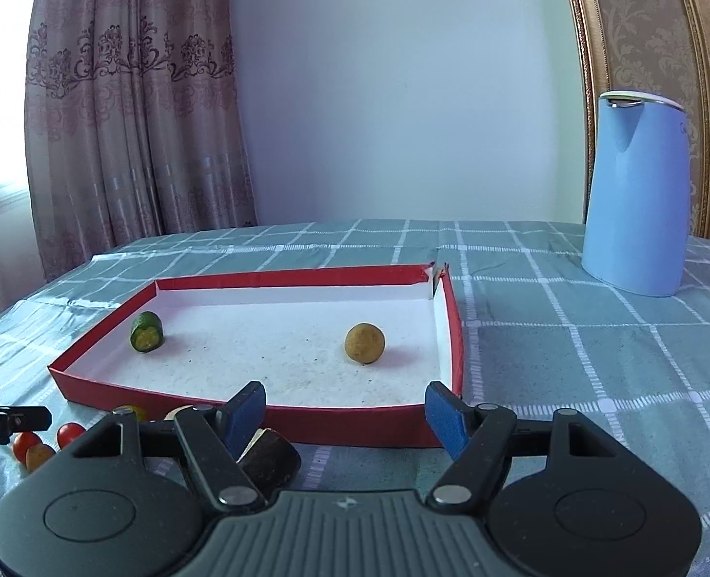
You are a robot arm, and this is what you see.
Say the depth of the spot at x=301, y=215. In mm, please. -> about 1361 millimetres
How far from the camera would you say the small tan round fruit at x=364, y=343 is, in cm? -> about 25.7 centimetres
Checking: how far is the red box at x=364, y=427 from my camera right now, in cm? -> about 18.3 centimetres
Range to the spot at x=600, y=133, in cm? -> about 34.3 centimetres
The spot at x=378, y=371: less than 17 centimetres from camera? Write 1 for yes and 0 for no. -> 0
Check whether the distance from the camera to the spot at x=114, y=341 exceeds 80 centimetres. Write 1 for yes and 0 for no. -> 0
